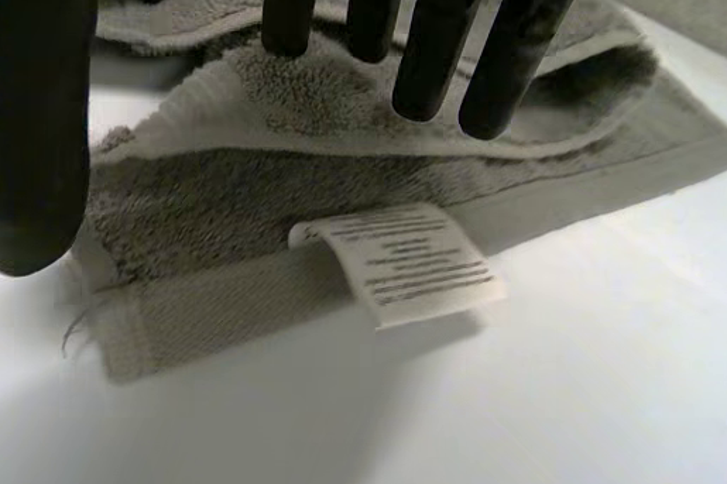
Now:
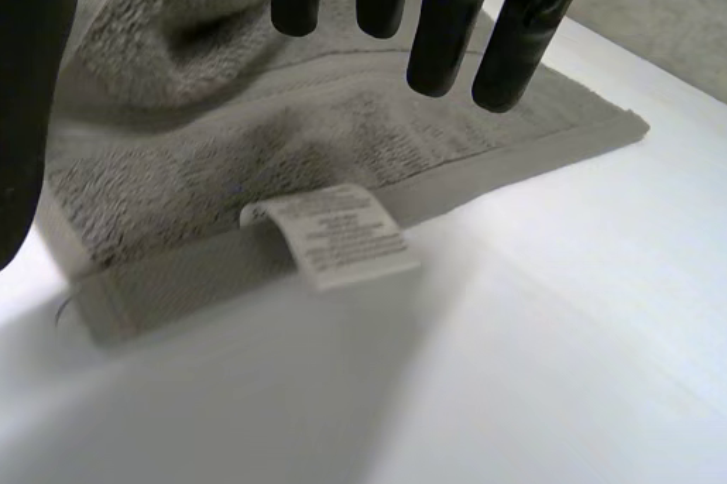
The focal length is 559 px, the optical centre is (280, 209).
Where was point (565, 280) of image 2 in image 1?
out of view
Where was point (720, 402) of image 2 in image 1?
out of view
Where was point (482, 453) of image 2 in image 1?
out of view
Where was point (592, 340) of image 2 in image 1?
out of view
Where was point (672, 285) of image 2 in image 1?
out of view
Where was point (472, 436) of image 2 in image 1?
out of view
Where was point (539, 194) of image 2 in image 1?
out of view
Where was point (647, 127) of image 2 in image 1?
out of view
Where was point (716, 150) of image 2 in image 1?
out of view
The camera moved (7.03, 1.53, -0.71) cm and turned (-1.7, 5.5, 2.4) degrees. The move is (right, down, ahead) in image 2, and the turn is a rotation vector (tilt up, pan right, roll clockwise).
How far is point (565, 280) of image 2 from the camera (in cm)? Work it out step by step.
Match in image 1: out of view, so can't triangulate
Depth ≈ 22.5 cm
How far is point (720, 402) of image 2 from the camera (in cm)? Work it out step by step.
Match in image 1: out of view, so can't triangulate
Depth ≈ 20.1 cm
